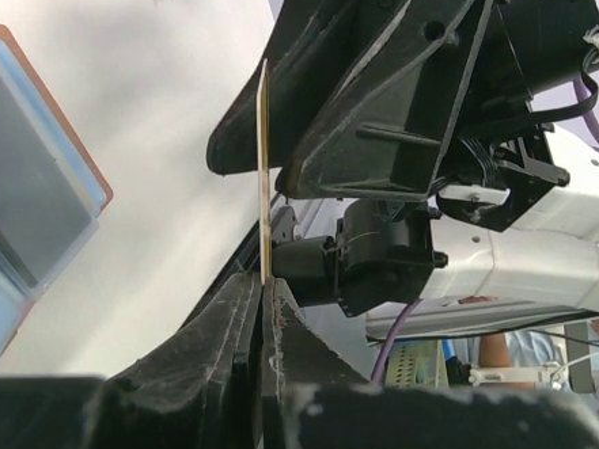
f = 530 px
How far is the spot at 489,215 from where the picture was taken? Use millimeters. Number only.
339
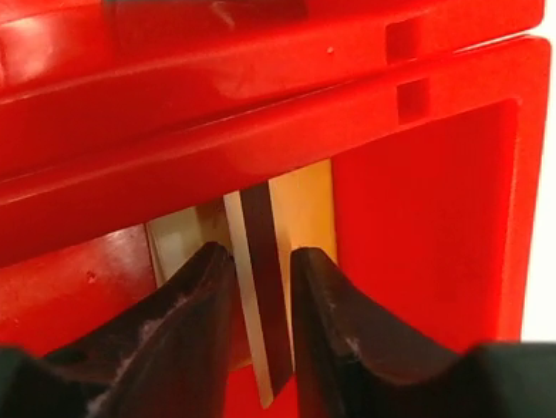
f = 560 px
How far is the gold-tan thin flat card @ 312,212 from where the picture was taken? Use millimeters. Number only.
181
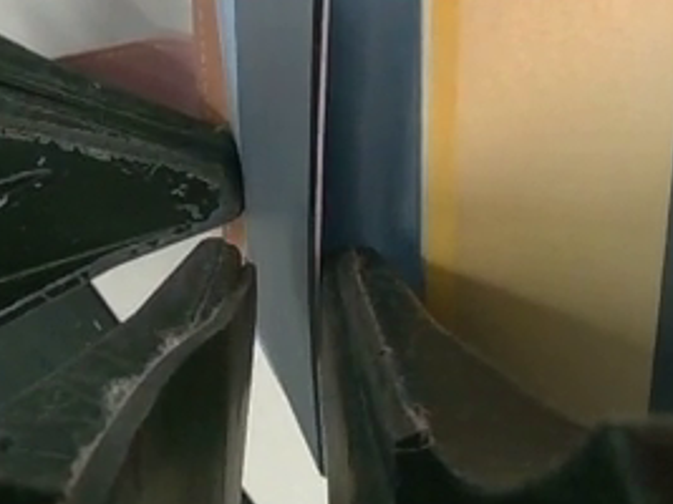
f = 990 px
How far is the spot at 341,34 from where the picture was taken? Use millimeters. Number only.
145
